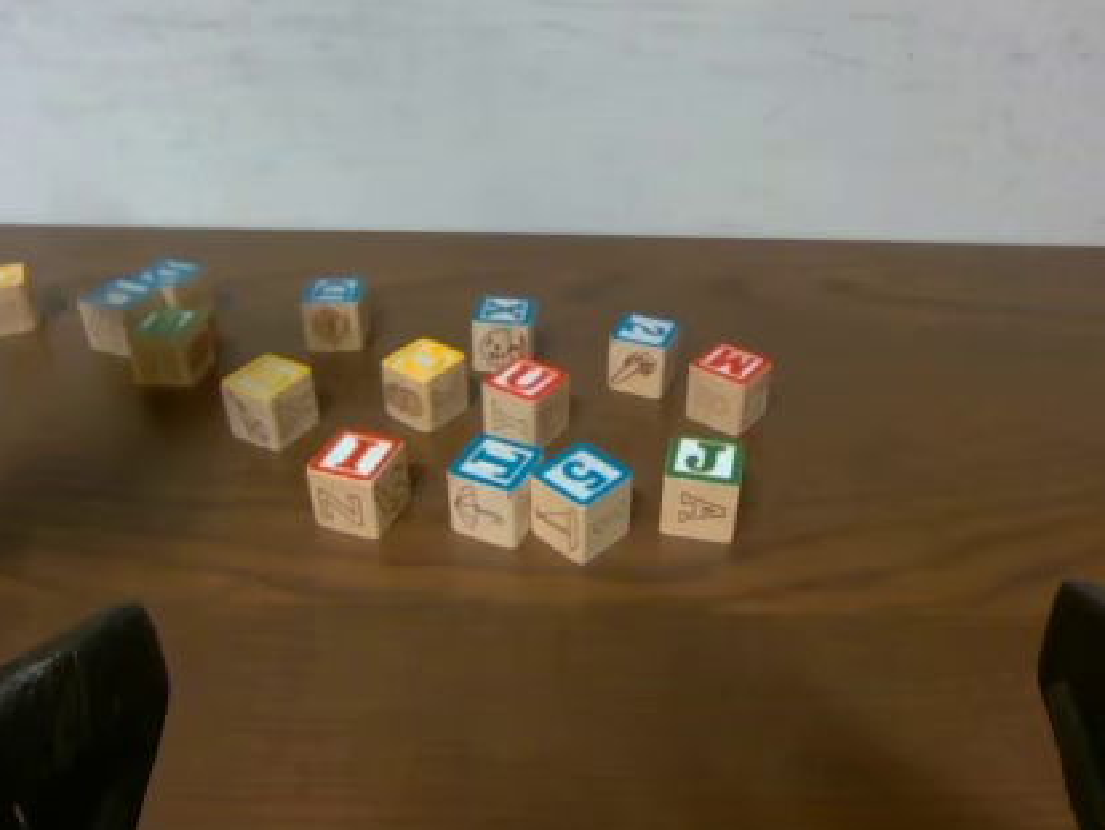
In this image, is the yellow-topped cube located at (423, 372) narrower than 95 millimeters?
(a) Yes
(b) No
(a)
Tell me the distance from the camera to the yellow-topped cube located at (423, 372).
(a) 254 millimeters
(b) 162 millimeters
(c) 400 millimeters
(c)
